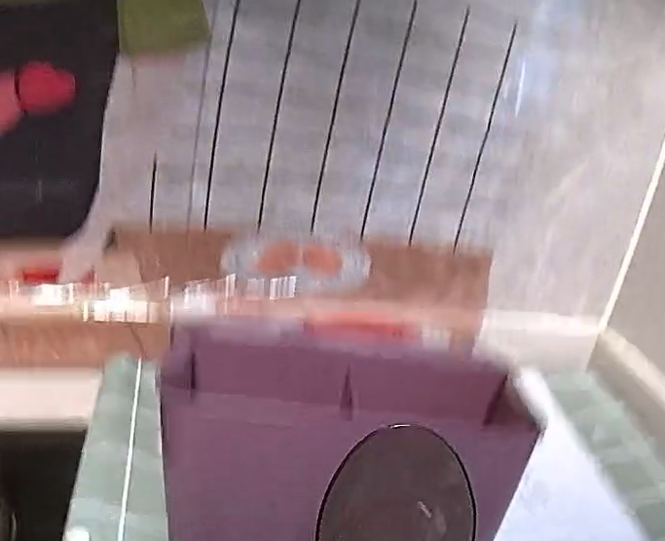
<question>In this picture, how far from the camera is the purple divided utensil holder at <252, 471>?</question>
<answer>26.9 centimetres</answer>
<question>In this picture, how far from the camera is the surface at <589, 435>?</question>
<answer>45.2 centimetres</answer>
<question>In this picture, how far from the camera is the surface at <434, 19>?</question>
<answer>41.4 centimetres</answer>
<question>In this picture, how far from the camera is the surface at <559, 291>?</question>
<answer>53.7 centimetres</answer>
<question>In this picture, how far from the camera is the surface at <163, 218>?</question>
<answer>43.2 centimetres</answer>
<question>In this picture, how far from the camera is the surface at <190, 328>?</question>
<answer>32.2 centimetres</answer>
